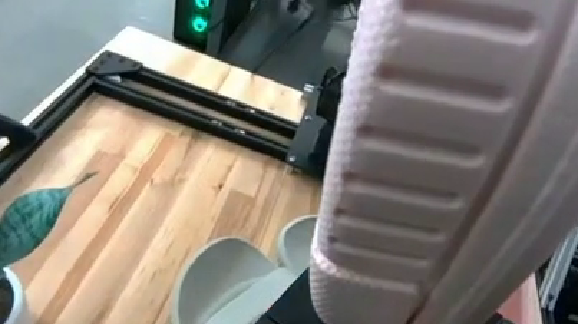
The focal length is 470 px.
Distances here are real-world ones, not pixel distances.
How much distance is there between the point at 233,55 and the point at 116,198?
5.649 feet

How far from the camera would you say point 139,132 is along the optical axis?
0.684 meters

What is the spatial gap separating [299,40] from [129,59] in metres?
1.766

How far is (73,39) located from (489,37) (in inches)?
95.77

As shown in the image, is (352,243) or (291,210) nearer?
(352,243)

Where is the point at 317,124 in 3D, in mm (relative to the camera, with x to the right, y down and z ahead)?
(47, -58, 734)

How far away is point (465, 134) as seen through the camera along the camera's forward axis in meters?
0.052

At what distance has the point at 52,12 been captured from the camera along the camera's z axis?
7.573 feet

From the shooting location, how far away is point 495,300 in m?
0.066

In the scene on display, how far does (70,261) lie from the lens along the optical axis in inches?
20.48

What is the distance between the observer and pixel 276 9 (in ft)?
8.496

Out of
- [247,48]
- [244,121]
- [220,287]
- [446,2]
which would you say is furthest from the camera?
[247,48]

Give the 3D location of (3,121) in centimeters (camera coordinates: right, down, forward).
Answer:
(-33.5, -4.7, 58.7)

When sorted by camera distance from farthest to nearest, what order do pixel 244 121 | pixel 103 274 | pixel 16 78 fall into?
pixel 16 78 → pixel 244 121 → pixel 103 274

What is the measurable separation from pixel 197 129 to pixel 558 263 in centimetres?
57.0

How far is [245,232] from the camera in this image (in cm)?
60.5

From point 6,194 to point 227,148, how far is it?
279 mm

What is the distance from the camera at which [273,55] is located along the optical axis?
228.8 centimetres

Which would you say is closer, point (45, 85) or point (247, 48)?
point (45, 85)

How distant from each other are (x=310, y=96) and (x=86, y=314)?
489mm

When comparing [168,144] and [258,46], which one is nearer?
[168,144]

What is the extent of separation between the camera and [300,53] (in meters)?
2.357

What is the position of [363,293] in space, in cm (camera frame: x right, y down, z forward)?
(1.1, 2.0, 6.9)
